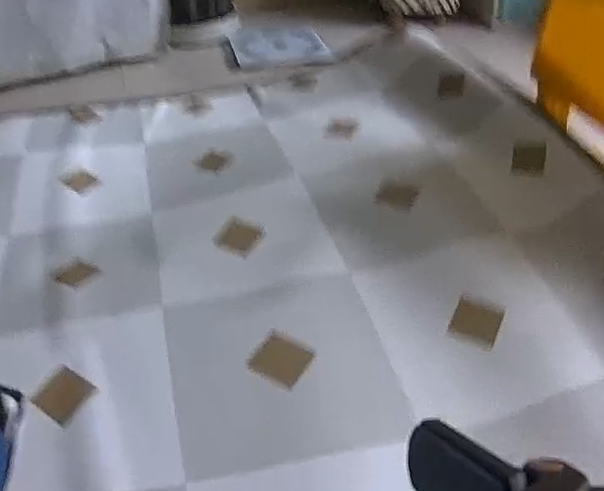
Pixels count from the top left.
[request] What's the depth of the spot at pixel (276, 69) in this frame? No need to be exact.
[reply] That's 158 cm.
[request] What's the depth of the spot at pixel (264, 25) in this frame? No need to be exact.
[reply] That's 187 cm.
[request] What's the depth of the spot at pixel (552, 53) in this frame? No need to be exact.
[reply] That's 69 cm.
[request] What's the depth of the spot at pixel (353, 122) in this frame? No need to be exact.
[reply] That's 82 cm.
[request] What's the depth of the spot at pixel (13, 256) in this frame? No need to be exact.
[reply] That's 63 cm.
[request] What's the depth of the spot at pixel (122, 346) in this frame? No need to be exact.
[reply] That's 49 cm.
